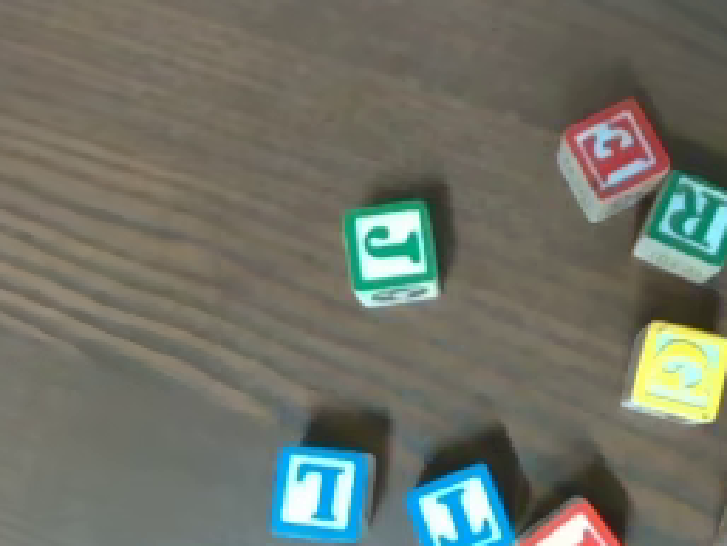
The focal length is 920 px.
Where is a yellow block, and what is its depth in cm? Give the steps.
Position in the image: (677, 357)
Opposite edges: (631, 362), (722, 383)
Span in pixels = √((722 − 631)² + (383 − 362)²) = 93 px
Physical span ≈ 3.2 cm
Depth = focal length × physical span / span in pixels = 920 × 3.2 / 93 = 31.7 cm
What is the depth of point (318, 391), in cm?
34.9
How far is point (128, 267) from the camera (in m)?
0.35
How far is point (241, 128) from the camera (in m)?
0.36
